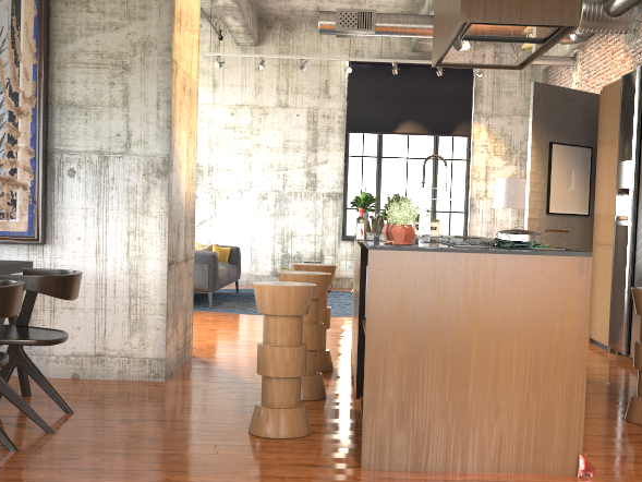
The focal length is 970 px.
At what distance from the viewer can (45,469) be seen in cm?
522

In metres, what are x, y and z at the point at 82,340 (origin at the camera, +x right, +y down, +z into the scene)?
(-1.97, 0.82, 8.03)

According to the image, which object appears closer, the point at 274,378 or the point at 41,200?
the point at 274,378

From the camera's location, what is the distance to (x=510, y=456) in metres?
5.35

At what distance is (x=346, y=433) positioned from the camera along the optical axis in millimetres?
6264

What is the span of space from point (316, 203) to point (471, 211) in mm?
3067

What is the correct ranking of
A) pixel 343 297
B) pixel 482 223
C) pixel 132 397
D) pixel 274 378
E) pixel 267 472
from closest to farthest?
pixel 267 472 → pixel 274 378 → pixel 132 397 → pixel 343 297 → pixel 482 223

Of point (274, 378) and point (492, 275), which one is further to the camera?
point (274, 378)

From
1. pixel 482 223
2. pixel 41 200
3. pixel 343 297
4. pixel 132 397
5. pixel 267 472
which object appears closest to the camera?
pixel 267 472

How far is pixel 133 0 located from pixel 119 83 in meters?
0.67

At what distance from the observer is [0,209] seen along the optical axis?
7.95 metres

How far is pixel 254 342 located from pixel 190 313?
1.42m

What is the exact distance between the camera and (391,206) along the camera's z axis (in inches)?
235

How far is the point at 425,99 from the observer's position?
19.0 m

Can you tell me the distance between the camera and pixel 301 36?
19.1 m

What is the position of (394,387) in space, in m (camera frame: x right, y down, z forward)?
(0.41, 0.82, 5.36)

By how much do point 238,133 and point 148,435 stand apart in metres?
13.5

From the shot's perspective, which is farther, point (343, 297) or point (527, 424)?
point (343, 297)

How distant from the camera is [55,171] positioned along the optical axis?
26.2 ft

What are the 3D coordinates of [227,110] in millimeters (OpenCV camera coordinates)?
(-1830, -2546, 19120)

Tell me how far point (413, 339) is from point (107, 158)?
3.68 metres

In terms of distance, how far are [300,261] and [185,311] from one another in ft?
31.5

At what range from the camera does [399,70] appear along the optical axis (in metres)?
19.0
